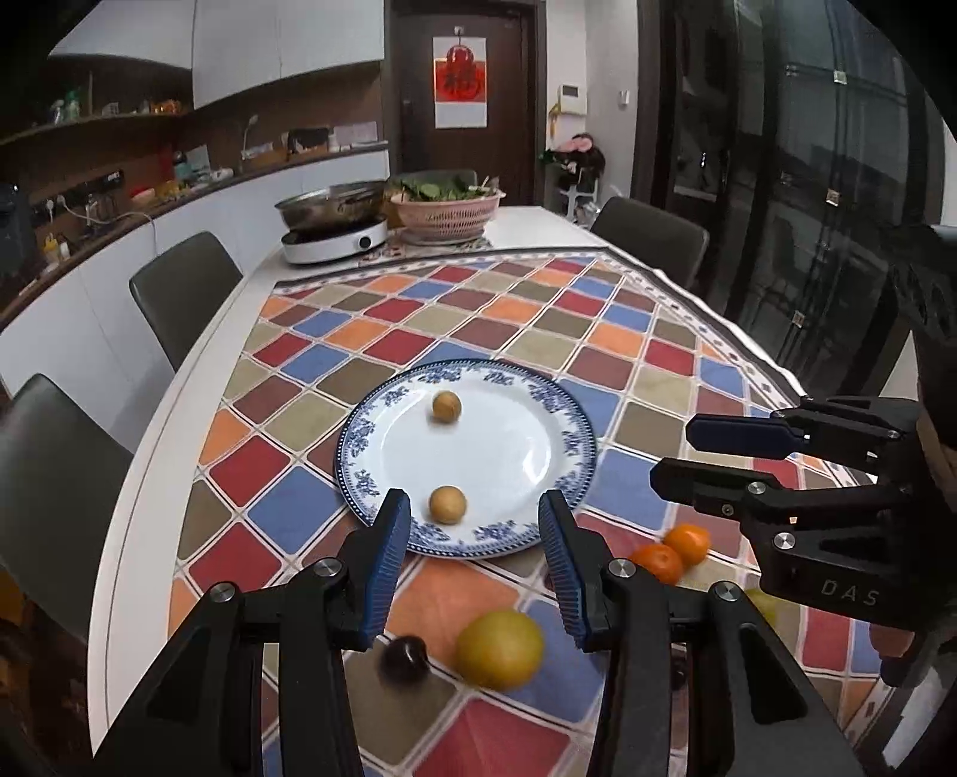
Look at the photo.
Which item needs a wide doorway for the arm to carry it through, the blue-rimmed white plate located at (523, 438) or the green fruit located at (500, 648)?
The blue-rimmed white plate.

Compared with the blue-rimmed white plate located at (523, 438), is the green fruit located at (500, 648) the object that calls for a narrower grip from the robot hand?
Yes.

